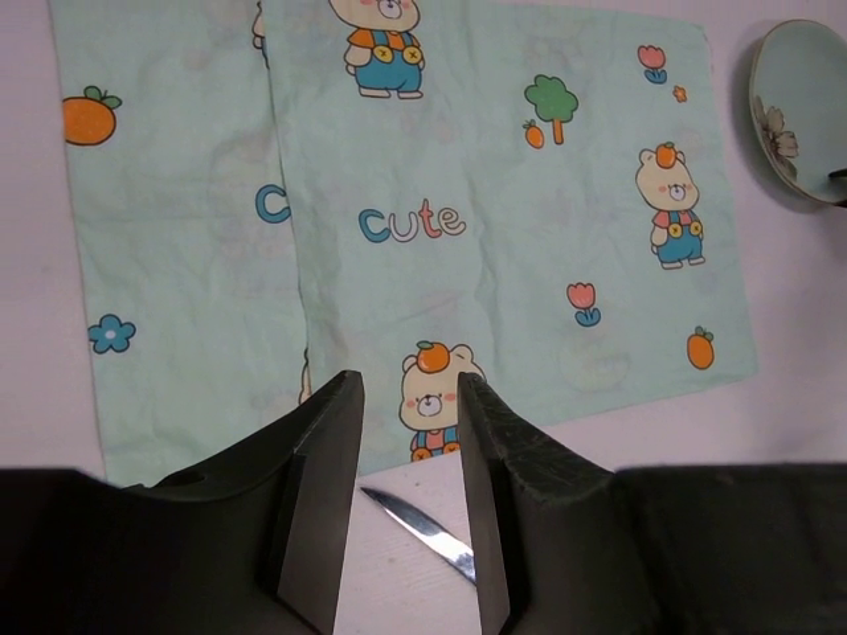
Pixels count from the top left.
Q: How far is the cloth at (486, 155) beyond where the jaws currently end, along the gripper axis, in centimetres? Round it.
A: approx. 29 centimetres
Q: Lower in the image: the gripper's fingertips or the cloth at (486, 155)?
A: the gripper's fingertips
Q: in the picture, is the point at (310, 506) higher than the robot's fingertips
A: no
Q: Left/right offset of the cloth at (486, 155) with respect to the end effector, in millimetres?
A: 55 millimetres right
